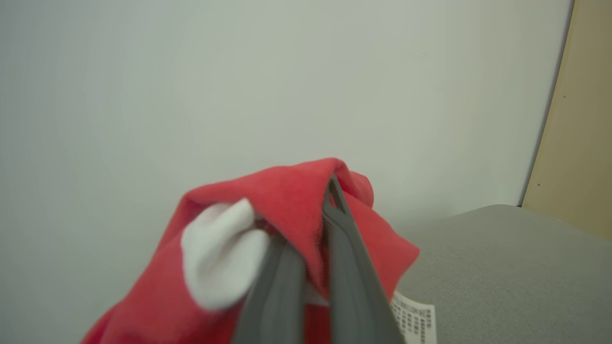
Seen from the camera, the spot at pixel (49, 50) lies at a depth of 296 mm.
